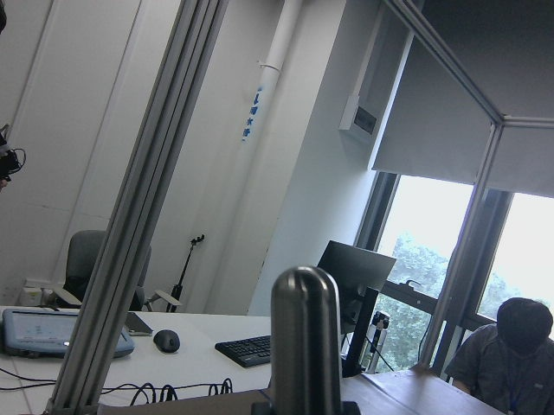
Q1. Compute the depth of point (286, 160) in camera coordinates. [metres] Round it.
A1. roughly 2.6 m

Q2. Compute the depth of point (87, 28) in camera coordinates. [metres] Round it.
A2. roughly 2.3 m

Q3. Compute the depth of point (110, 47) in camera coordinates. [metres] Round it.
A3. roughly 2.4 m

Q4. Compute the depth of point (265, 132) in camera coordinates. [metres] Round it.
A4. roughly 2.8 m

